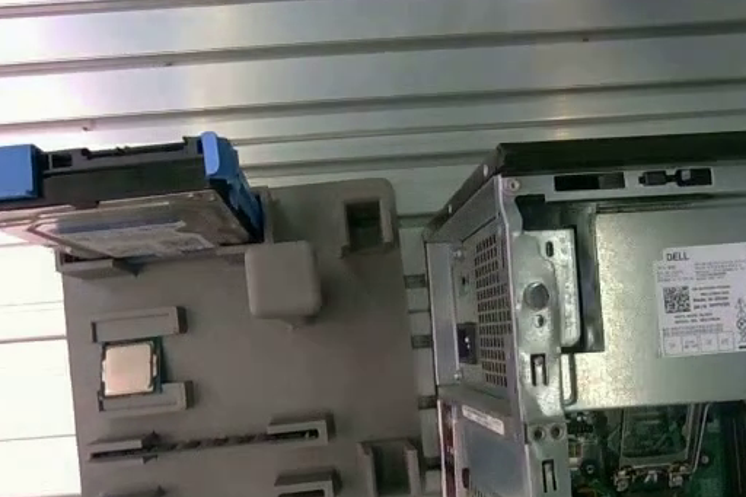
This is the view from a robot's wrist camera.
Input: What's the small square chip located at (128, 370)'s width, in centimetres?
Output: 3.3 cm
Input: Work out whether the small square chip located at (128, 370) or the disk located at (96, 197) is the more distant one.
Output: the small square chip
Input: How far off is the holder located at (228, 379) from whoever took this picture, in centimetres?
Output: 36.6 cm
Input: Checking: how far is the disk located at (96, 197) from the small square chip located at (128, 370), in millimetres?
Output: 160 mm
